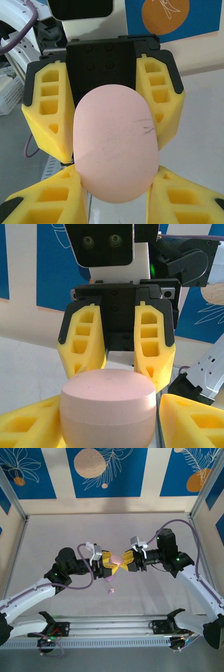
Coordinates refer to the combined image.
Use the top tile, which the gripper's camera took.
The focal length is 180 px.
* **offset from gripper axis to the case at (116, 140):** Left: 0.0 in and up: 0.9 in.
